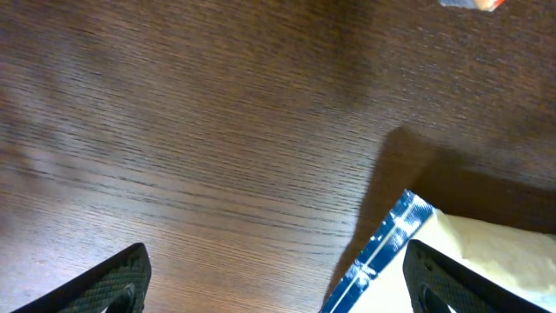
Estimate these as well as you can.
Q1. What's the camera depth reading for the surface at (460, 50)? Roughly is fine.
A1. 99 millimeters.

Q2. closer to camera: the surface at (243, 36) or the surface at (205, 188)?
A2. The surface at (243, 36).

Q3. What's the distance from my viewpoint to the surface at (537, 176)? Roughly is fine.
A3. 122 millimeters.

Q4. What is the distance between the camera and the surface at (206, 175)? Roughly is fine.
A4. 135 millimeters.

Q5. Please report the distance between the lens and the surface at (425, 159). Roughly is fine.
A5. 122 millimeters.

